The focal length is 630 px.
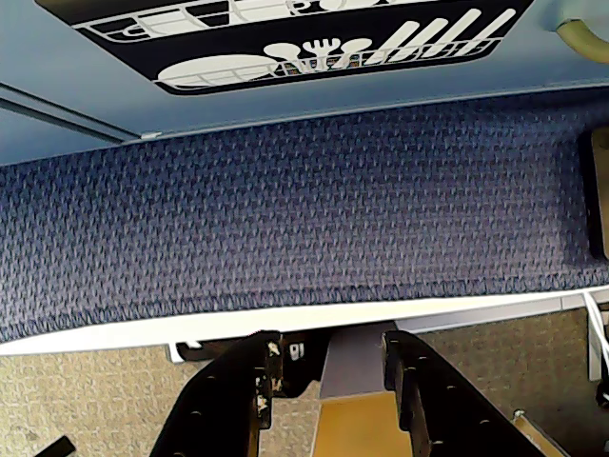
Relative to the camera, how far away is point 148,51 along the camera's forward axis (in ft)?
0.834
